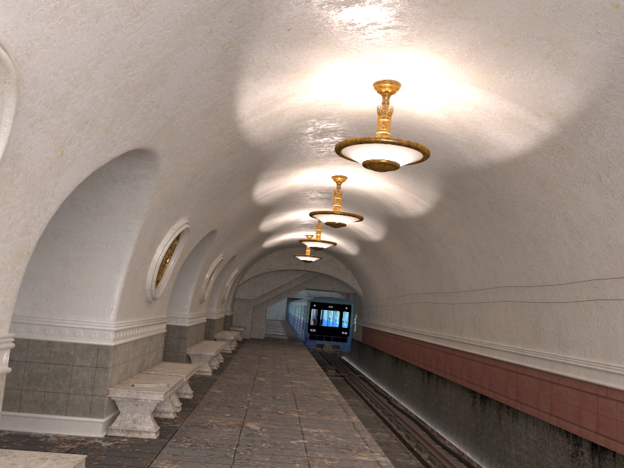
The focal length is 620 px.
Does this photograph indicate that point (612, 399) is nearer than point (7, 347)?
No

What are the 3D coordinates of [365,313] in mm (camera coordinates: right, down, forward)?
(2230, 3330, 25673)

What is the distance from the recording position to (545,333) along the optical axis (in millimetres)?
8647

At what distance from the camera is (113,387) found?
687 cm

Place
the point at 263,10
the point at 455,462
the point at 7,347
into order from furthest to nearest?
the point at 455,462 → the point at 263,10 → the point at 7,347

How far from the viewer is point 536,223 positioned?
314 inches

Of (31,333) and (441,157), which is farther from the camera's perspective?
(441,157)

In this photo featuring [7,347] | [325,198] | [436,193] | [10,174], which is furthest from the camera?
[325,198]

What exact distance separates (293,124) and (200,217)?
2.52m

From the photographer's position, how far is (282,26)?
15.8 ft

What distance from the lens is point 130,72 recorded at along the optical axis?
4055 millimetres

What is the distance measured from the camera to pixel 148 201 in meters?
6.47

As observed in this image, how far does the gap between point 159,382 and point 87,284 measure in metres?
1.59

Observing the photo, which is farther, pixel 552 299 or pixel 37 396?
pixel 552 299

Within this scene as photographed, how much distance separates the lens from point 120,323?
22.9 feet

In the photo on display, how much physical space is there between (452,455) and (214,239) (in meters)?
6.22

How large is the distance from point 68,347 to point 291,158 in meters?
4.36

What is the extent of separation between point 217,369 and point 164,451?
25.3 feet

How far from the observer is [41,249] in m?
6.74

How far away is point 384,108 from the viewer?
6.54m

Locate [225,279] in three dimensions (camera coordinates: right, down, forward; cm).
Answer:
(-266, 141, 1901)

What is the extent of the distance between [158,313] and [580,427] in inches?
236

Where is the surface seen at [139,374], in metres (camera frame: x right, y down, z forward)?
(-2.28, 1.86, 8.17)
